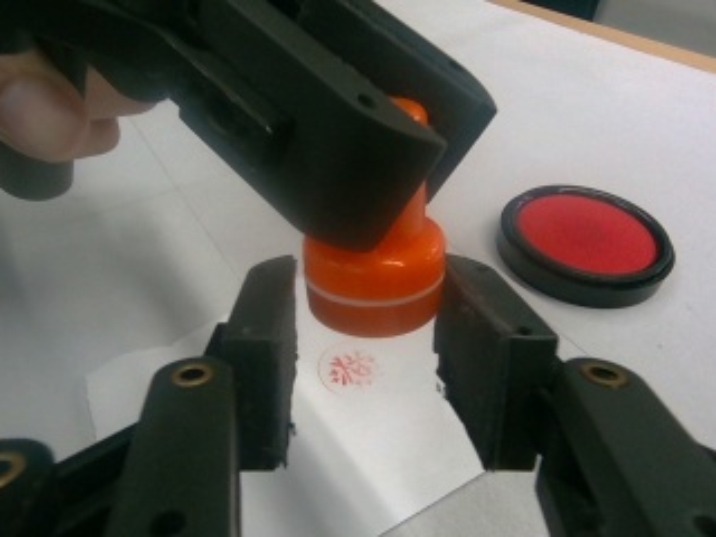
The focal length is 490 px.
Input: Depth of the small red imprint at (350, 368) from the viewer?
Output: 6.8 in.
Input: Now determine: point (361, 128) or point (189, 294), which is farther from the camera?
Output: Point (189, 294).
Input: what is distance of point (59, 424) to the camera
Output: 6.0 in.
Input: Estimate depth: point (350, 363).
Output: 6.9 in.
Input: Point (701, 139) — depth?
Output: 11.8 in.
Input: the depth at point (486, 191)?
Output: 10.1 in.
Input: what depth is point (139, 146) at
Output: 11.1 in.
